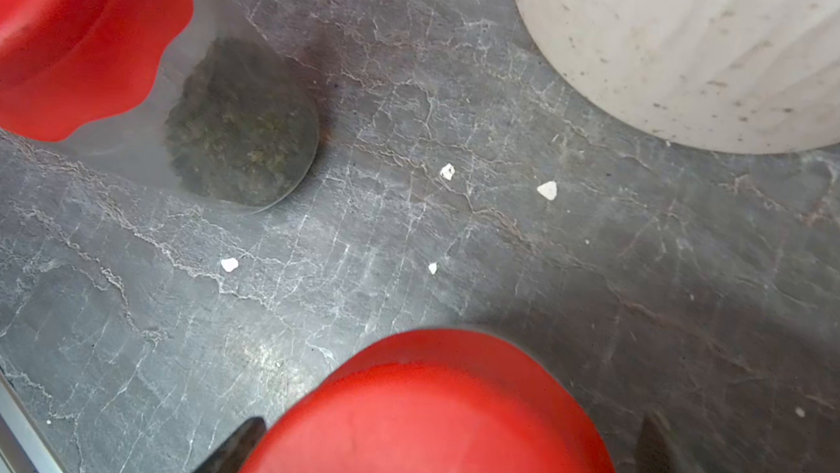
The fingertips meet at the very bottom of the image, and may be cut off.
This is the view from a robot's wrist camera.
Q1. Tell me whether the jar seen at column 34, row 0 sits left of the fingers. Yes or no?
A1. Yes

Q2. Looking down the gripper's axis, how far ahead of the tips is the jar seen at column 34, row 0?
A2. 0.043 m

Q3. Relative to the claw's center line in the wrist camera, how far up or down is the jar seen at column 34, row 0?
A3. 0.080 m up

